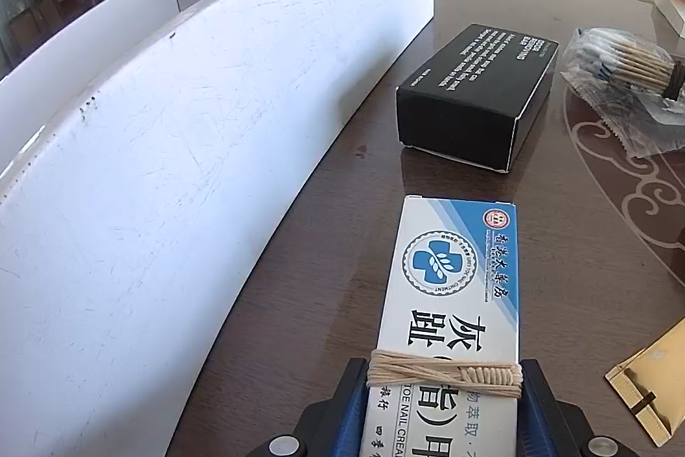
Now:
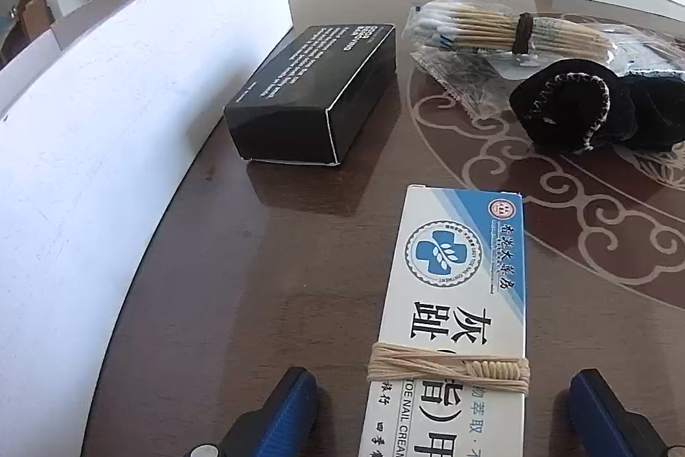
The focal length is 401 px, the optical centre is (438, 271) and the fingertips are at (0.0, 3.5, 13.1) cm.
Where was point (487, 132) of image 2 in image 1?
[641, 171]
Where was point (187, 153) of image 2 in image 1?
[336, 124]
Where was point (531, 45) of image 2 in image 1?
[682, 93]
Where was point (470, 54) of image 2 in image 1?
[622, 87]
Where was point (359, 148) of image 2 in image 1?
[522, 159]
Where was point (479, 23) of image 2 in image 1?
[639, 61]
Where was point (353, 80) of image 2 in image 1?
[534, 93]
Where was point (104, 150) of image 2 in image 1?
[269, 99]
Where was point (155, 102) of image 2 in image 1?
[319, 62]
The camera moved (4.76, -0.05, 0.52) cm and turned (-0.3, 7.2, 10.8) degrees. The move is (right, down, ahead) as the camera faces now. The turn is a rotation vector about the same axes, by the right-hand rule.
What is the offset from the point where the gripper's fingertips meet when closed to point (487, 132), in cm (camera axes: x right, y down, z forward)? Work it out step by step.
Match in image 1: (641, 171)
Lens distortion: too large to triangulate
Estimated depth: about 20.1 cm
Right of the camera: about 2.6 cm
Down from the camera: about -7.3 cm
From the fingertips = (right, down, depth) - fingertips = (2.6, -7.3, 20.1) - (0.0, 3.5, 13.1) = (2.6, -10.8, 7.0) cm
If I closed now, would that point be between the fingertips? no
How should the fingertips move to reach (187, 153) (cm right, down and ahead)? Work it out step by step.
Match in image 1: (336, 124)
Lens distortion: too large to triangulate
Estimated depth: about 18.7 cm
Right of the camera: about -14.1 cm
Down from the camera: about -6.6 cm
From the fingertips = (right, down, depth) - fingertips = (-14.1, -6.6, 18.7) - (0.0, 3.5, 13.1) = (-14.1, -10.1, 5.6) cm
If I closed now, would that point be between the fingertips? no
